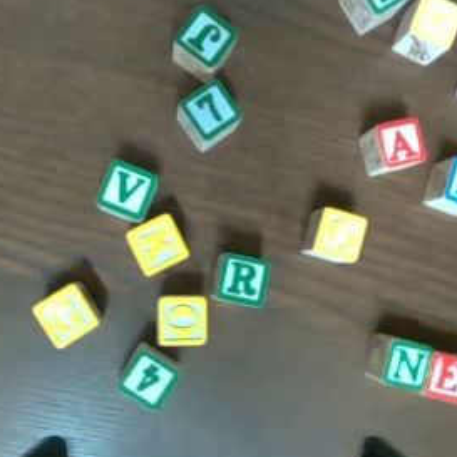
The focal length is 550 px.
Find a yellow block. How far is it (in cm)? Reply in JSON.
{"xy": [158, 246], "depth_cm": 33.5}
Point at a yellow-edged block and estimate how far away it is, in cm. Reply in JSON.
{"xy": [179, 308], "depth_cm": 33.7}
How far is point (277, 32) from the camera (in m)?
0.373
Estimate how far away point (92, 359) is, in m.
0.362
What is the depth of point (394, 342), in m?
0.353
